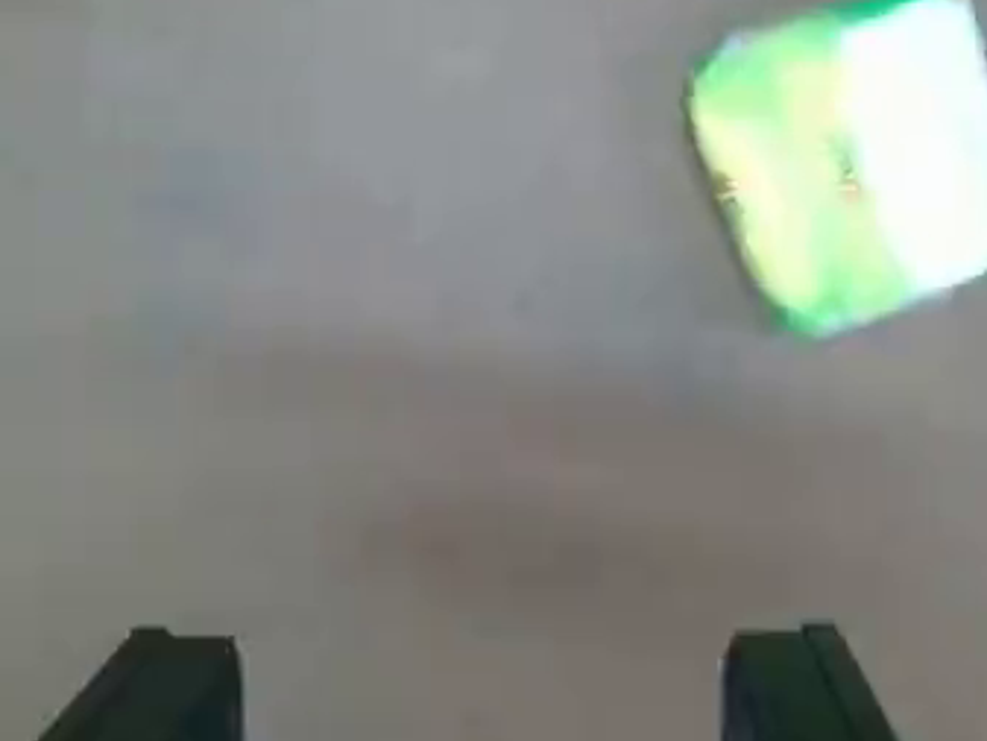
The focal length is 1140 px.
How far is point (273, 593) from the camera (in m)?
0.515
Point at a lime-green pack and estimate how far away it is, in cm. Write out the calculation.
Pixel: (865, 159)
Edge pixels: (811, 10), (909, 305)
Span in pixels = √((909 - 811)² + (305 - 10)²) = 311 px
Physical span ≈ 12.7 cm
Distance from the camera = focal length · physical span / span in pixels = 1140 · 12.7 / 311 = 46.6 cm
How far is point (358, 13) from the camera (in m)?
0.502
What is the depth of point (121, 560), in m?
0.509
